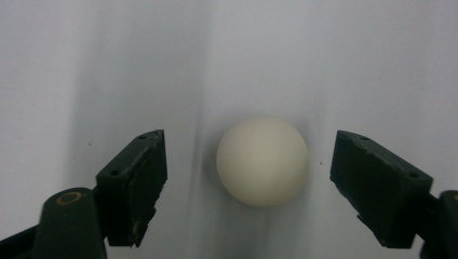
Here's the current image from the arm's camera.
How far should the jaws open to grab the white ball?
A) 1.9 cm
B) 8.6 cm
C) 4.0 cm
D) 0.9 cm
C) 4.0 cm
